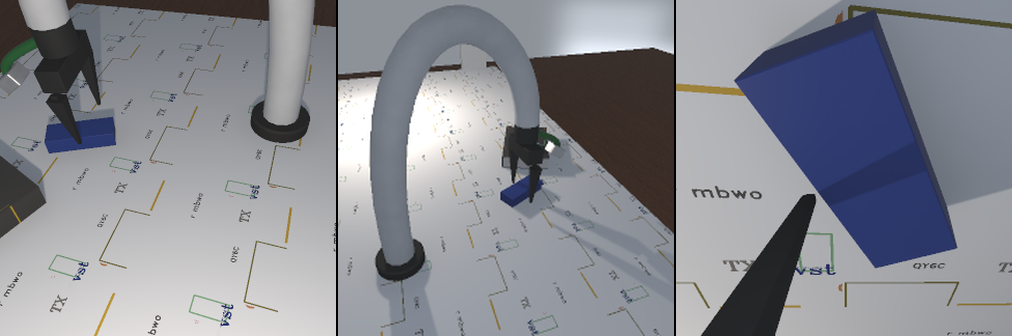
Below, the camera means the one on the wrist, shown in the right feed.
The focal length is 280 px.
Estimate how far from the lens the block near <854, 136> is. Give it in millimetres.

The depth is 89 millimetres.

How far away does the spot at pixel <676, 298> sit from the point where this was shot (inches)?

The camera is 9.0 inches from the spot at pixel <676, 298>.

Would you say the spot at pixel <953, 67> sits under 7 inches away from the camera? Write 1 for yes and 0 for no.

1

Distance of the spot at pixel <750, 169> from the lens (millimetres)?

About 139 millimetres.

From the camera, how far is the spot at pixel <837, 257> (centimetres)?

It's 18.5 centimetres away.

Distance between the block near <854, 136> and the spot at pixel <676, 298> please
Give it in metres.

I'd say 0.202 metres.

